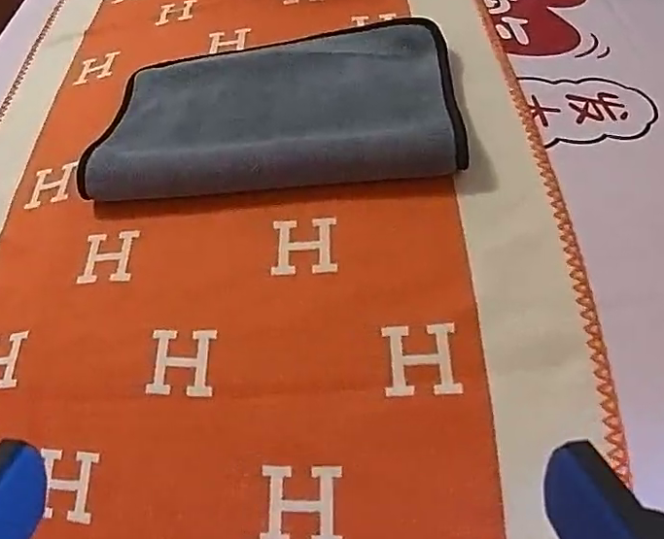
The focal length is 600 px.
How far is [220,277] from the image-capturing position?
0.397 m

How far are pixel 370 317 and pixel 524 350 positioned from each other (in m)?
0.095

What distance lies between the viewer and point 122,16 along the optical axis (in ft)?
2.101

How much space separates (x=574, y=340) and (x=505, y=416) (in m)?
0.065

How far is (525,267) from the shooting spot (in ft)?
1.208

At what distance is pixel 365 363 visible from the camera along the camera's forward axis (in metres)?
0.346

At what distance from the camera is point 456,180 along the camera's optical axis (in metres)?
0.416

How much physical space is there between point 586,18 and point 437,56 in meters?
0.183

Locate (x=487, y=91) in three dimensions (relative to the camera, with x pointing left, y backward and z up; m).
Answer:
(-0.130, -0.467, 0.147)

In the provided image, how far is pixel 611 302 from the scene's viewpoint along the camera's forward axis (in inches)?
13.60

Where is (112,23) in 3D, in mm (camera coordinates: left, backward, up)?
(259, -634, 295)

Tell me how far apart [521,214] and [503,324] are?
0.288 ft

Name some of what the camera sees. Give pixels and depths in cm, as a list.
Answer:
- runner (255, 420): 33.5 cm

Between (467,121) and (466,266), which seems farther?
(467,121)

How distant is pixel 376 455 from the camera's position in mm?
314

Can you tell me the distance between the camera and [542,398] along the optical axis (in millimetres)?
318

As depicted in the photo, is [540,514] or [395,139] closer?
[540,514]

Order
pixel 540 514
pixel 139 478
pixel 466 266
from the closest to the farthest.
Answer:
pixel 540 514
pixel 139 478
pixel 466 266
